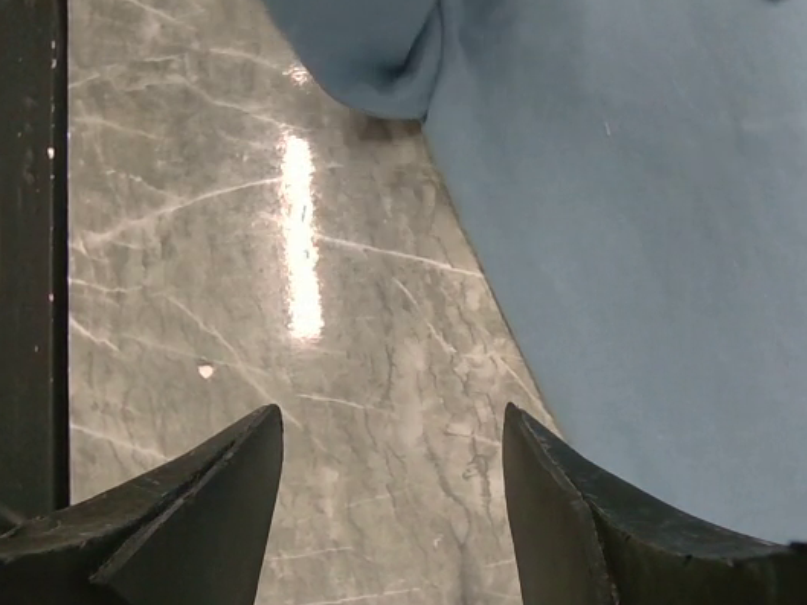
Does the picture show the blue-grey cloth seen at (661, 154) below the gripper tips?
No.
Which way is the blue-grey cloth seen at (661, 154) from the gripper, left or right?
Right, that's it.
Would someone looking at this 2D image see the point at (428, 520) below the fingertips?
Yes.
